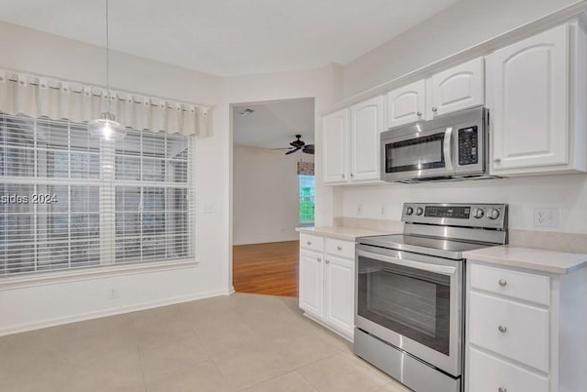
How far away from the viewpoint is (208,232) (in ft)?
12.7

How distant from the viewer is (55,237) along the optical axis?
9.84 ft

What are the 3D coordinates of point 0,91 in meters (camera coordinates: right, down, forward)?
(-2.63, -0.94, 2.69)

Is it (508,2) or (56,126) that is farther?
(56,126)

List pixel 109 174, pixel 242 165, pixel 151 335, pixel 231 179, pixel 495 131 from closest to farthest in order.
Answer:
pixel 495 131
pixel 151 335
pixel 109 174
pixel 231 179
pixel 242 165

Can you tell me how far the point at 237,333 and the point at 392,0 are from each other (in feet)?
10.5

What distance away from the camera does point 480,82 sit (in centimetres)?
193

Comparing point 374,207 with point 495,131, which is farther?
point 374,207

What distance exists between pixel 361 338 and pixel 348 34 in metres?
2.79

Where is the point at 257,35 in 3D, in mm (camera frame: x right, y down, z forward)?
(-359, -1590, 2995)

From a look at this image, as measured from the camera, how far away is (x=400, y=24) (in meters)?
2.82

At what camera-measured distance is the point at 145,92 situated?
11.4 ft

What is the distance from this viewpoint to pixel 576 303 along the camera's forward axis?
1.52 meters

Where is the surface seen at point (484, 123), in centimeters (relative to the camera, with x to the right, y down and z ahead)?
(120, -46, 189)

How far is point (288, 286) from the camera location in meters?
4.30

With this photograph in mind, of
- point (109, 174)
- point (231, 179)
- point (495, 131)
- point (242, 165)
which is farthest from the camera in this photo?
point (242, 165)

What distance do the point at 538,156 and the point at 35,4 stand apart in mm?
3899

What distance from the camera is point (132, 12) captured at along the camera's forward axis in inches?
104

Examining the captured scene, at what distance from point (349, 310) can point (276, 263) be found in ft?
11.3

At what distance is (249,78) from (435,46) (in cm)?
222

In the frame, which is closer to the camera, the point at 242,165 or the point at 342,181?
the point at 342,181

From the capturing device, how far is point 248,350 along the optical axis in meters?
2.44

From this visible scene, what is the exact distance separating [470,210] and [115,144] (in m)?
3.51
